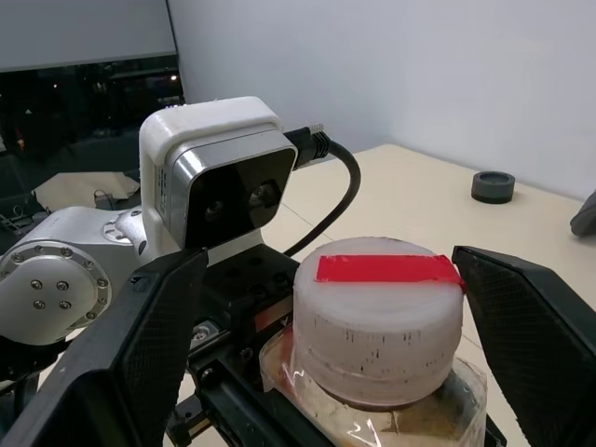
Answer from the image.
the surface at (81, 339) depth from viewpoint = 6.1 centimetres.
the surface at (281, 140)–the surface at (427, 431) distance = 8.7 centimetres.
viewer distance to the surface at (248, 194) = 11.8 centimetres.
